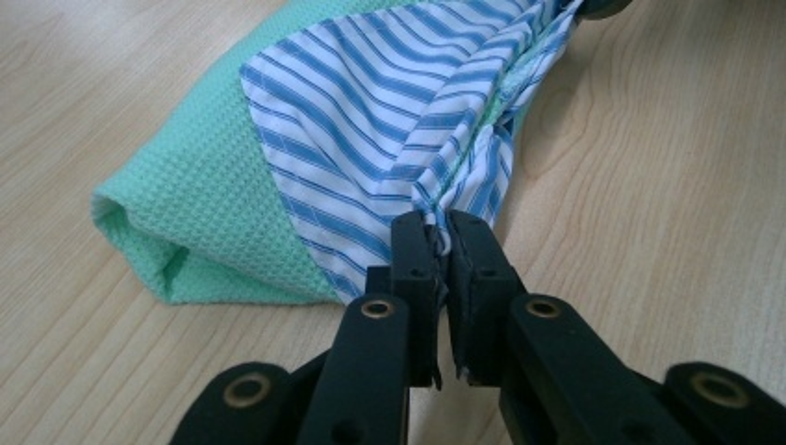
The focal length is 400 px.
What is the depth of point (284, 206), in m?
0.122
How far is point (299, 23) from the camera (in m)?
0.141
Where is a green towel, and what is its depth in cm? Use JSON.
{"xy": [190, 214], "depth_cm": 11.6}
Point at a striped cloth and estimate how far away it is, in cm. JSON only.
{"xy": [388, 93], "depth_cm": 13.9}
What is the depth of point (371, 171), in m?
0.124
